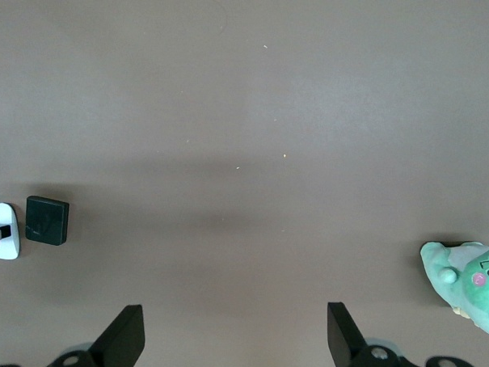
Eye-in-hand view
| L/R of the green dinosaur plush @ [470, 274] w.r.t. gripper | right |
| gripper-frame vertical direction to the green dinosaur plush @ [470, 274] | down |
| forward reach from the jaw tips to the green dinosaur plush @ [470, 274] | 0.24 m |
